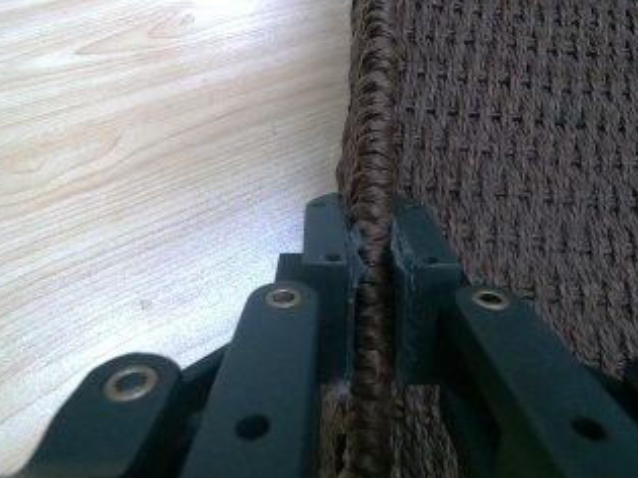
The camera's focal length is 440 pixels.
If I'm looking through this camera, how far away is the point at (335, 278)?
~3.4 inches.
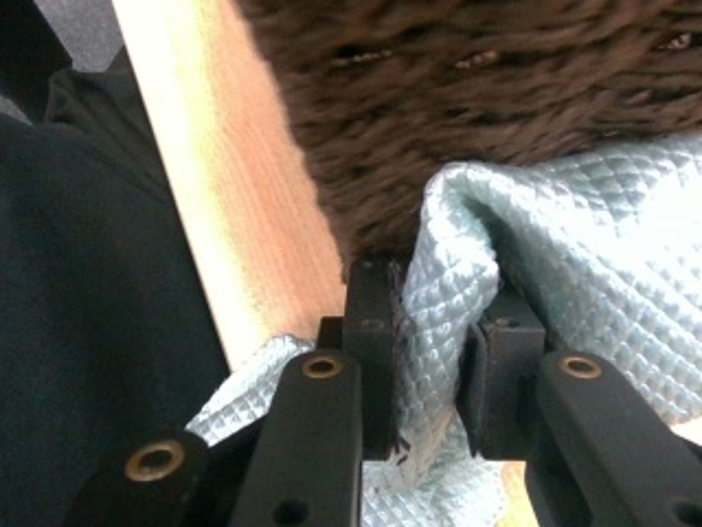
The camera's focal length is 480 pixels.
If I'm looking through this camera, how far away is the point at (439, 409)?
~3.3 inches.
